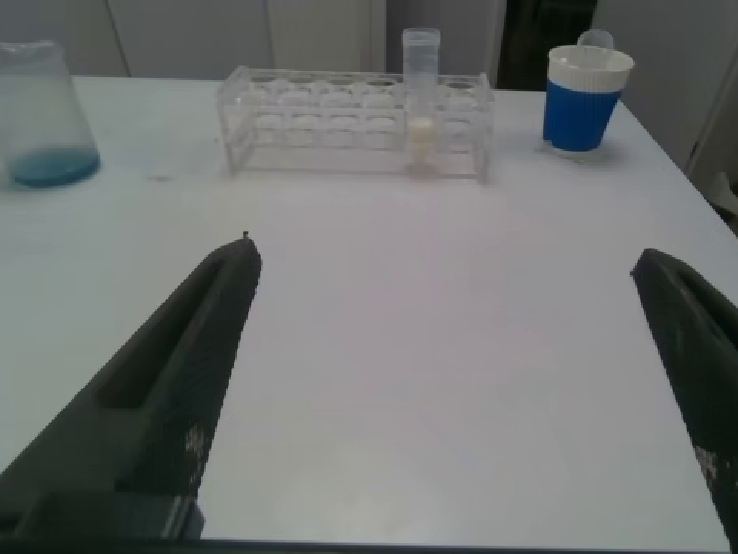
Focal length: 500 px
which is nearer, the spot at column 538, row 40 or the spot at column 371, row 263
spot at column 371, row 263
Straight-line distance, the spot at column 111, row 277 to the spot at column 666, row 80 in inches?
61.5
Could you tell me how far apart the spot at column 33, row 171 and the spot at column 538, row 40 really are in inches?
110.3
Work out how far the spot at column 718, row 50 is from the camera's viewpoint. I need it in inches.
50.7
